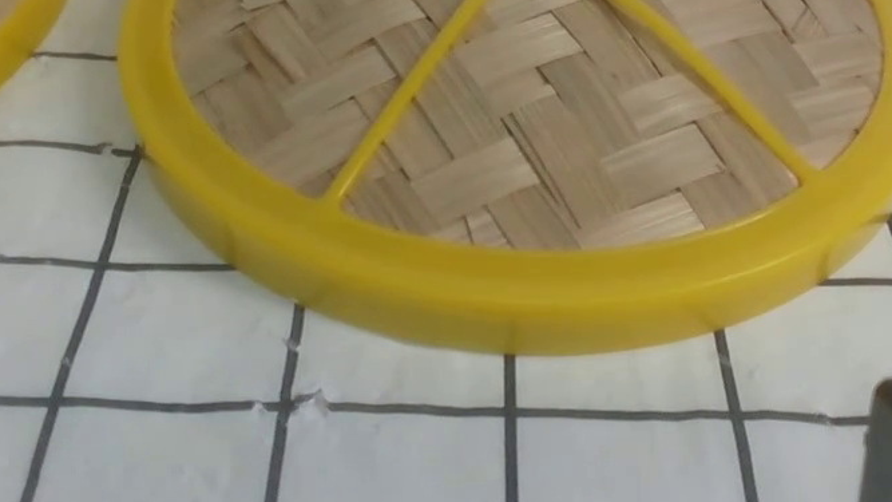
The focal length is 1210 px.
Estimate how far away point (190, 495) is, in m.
0.252
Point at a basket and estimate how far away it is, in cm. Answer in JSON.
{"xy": [530, 59], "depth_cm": 31.1}
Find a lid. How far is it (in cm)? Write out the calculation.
Location: (625, 30)
Edges: (175, 8), (881, 73)
Apparent size = √((881 − 175)² + (73 − 8)²) = 709 px
Actual size ≈ 19.1 cm
Distance = focal length × actual size / apparent size = 1210 × 19.1 / 709 = 32.6 cm
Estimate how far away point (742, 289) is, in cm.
27.4
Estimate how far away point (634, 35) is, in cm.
31.7
